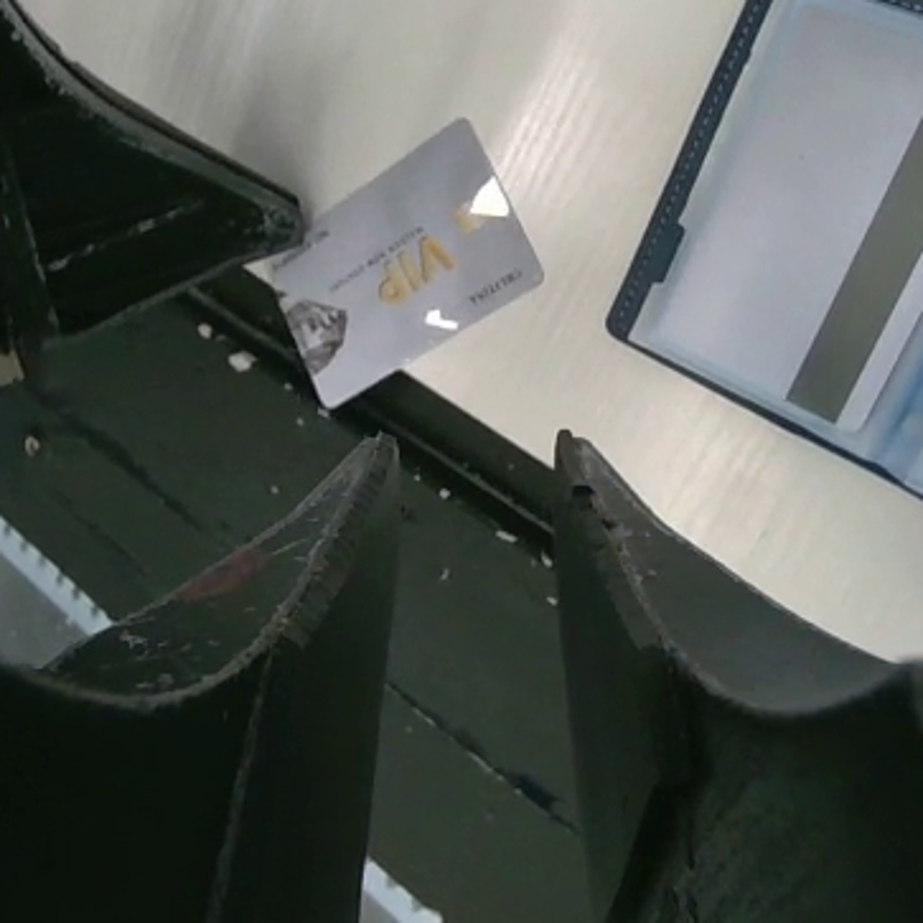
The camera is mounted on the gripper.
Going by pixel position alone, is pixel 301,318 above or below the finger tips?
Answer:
In the photo, pixel 301,318 is above the finger tips.
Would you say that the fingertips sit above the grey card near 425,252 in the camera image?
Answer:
No.
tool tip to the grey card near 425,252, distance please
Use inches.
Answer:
My estimate: 5.9 in.
